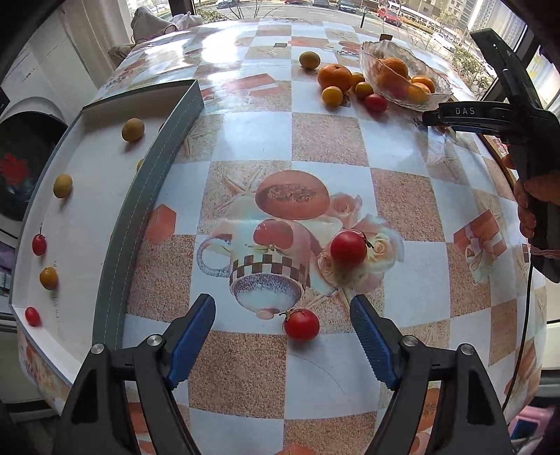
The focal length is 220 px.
Side to side, the width of the small red tomato located at column 301, row 324 is about 2.1 centimetres.
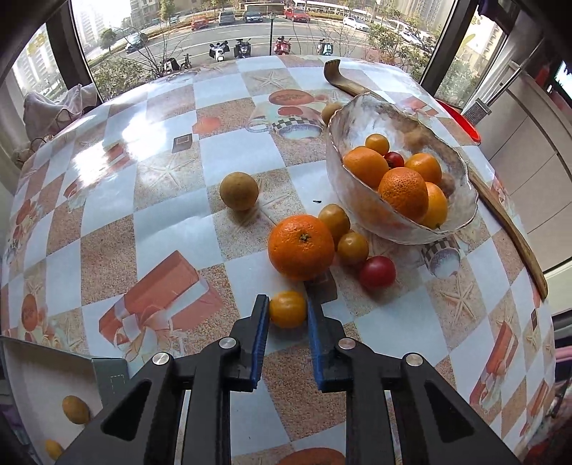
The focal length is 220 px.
Side to side, the width of the brown round fruit is about 2.6 centimetres.
